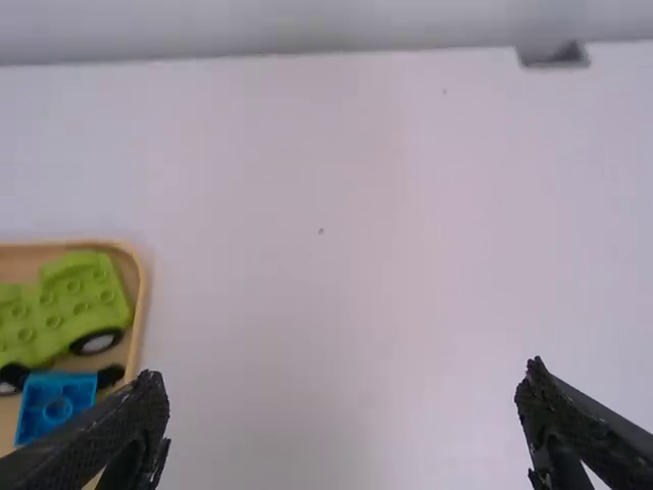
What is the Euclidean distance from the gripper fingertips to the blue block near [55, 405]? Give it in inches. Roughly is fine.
8in

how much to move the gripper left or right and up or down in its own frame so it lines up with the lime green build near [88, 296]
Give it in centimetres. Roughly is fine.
Left 15cm / down 6cm

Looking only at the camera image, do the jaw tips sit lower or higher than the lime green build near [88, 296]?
Lower

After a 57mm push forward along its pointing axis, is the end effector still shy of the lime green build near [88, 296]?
Yes

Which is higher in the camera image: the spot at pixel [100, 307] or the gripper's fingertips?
The spot at pixel [100, 307]

